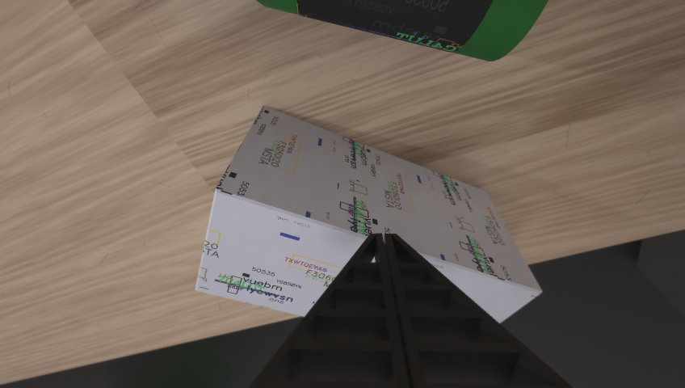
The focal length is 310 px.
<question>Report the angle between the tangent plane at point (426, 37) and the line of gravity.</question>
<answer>about 35°</answer>
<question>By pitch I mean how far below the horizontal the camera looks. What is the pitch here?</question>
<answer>about 52°</answer>
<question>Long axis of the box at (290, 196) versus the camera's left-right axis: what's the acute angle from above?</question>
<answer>about 22°</answer>
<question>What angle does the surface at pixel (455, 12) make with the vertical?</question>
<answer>about 65°</answer>
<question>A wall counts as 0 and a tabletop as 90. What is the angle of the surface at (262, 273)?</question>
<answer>about 90°</answer>
